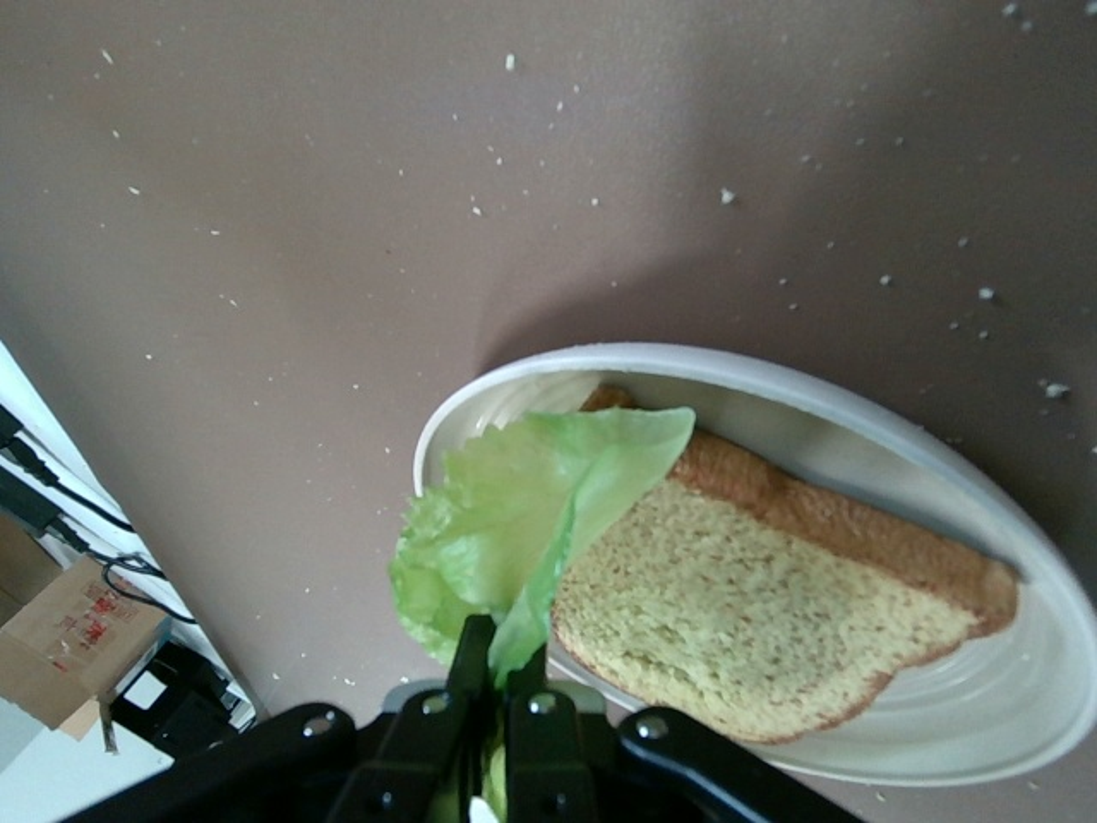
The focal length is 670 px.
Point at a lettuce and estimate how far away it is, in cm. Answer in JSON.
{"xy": [535, 487], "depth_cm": 15.2}
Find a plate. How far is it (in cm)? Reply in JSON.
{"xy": [1007, 703], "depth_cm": 17.5}
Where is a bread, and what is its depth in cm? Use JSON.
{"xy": [756, 600], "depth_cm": 19.1}
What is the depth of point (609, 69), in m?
0.129
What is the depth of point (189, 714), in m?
0.956
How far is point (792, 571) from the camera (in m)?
0.175
